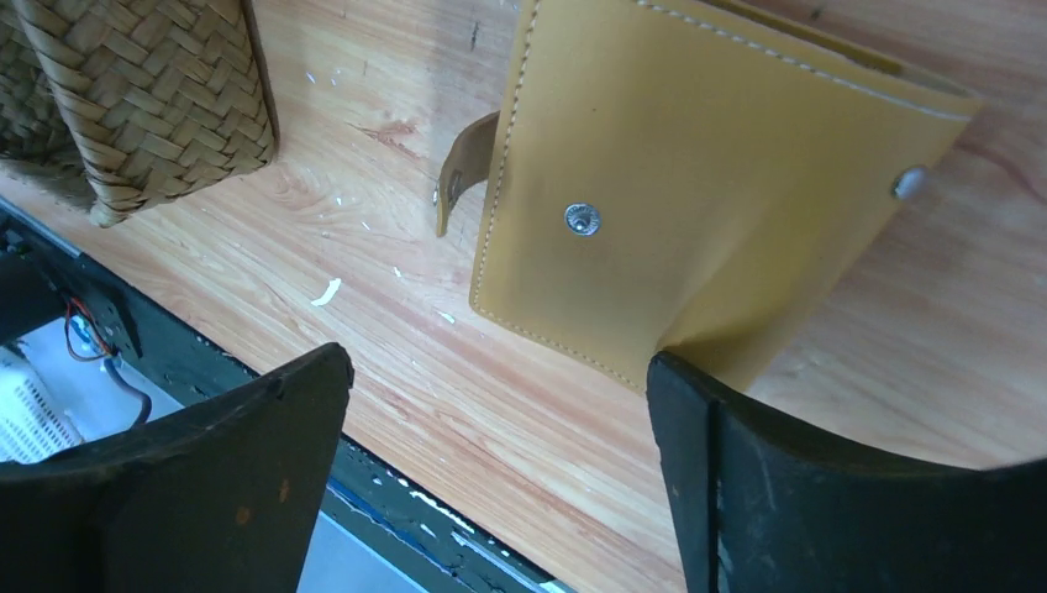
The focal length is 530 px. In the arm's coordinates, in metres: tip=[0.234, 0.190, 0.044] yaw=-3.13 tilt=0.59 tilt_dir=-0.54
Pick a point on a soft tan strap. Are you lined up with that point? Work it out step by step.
Soft tan strap: at (467, 166)
Where the gripper would land: (519, 333)
Error right in the image ≈ -0.013 m
Error up in the image ≈ 0.050 m
Image right, in the arm's axes = (cos(yaw), sin(yaw)) = (cos(-3.13), sin(-3.13)) = (-1.000, -0.012)
Image up, in the arm's axes = (-sin(yaw), cos(yaw)) = (0.012, -1.000)
Move = error right · image right + error up · image up = -0.013 · (-1.000, -0.012) + 0.050 · (0.012, -1.000) = (0.014, -0.050) m
Goal = tip + move = (0.234, 0.190) + (0.014, -0.050) = (0.248, 0.140) m
Distance to move = √(0.014² + (-0.050)²) = 0.052 m
Lined up (within 0.02 m)? 0.052 ≥ 0.02, so no
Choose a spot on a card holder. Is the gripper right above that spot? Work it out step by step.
Card holder: at (706, 148)
Where the gripper would land: (519, 333)
Error right in the image ≈ 0.045 m
Error up in the image ≈ 0.063 m
Image right, in the arm's axes = (cos(yaw), sin(yaw)) = (cos(-3.13), sin(-3.13)) = (-1.000, -0.012)
Image up, in the arm's axes = (-sin(yaw), cos(yaw)) = (0.012, -1.000)
Move = error right · image right + error up · image up = 0.045 · (-1.000, -0.012) + 0.063 · (0.012, -1.000) = (-0.044, -0.064) m
Goal = tip + move = (0.234, 0.190) + (-0.044, -0.064) = (0.190, 0.126) m
Distance to move = √((-0.044)² + (-0.064)²) = 0.078 m
Lined up (within 0.02 m)? 0.078 ≥ 0.02, so no
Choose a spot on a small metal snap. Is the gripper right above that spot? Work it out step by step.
Small metal snap: at (910, 179)
Where the gripper would land: (519, 333)
Error right in the image ≈ 0.079 m
Error up in the image ≈ 0.061 m
Image right, in the arm's axes = (cos(yaw), sin(yaw)) = (cos(-3.13), sin(-3.13)) = (-1.000, -0.012)
Image up, in the arm's axes = (-sin(yaw), cos(yaw)) = (0.012, -1.000)
Move = error right · image right + error up · image up = 0.079 · (-1.000, -0.012) + 0.061 · (0.012, -1.000) = (-0.078, -0.062) m
Goal = tip + move = (0.234, 0.190) + (-0.078, -0.062) = (0.156, 0.128) m
Distance to move = √((-0.078)² + (-0.062)²) = 0.100 m
Lined up (within 0.02 m)? 0.100 ≥ 0.02, so no
